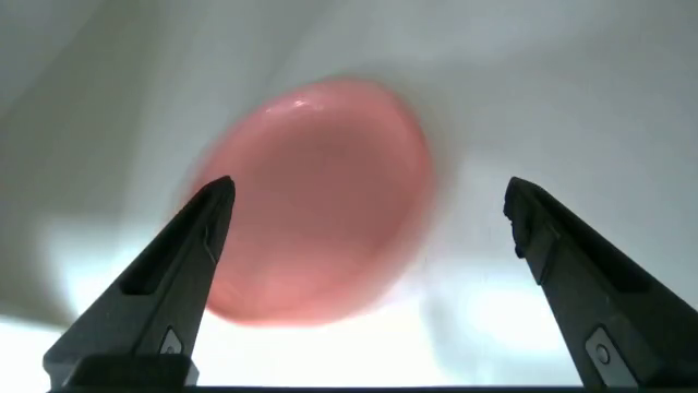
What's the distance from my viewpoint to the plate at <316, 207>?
22.0 cm
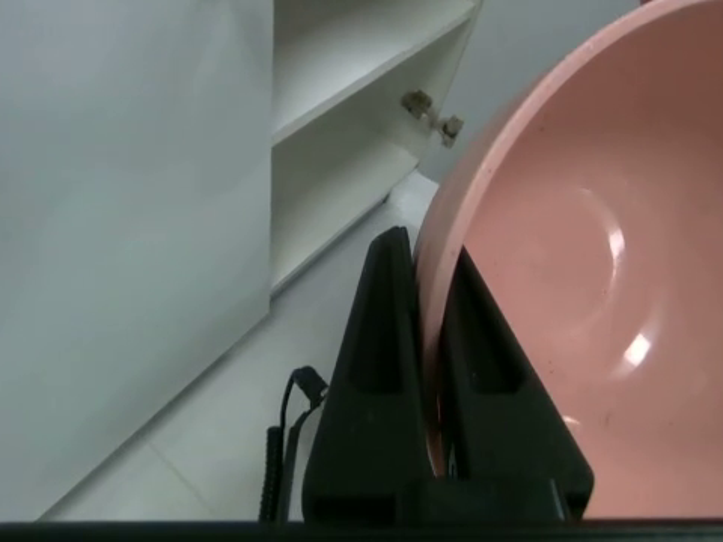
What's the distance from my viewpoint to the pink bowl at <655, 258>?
16.5 cm
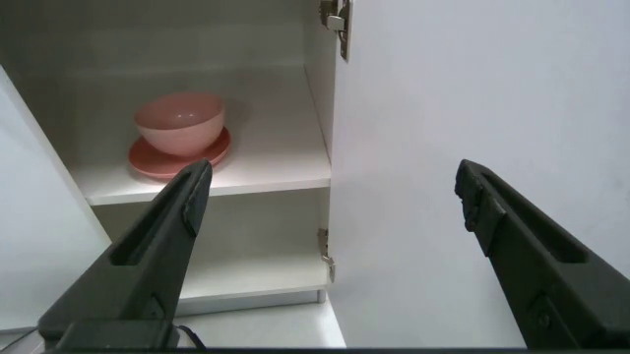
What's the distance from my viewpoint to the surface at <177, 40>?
75.7 cm
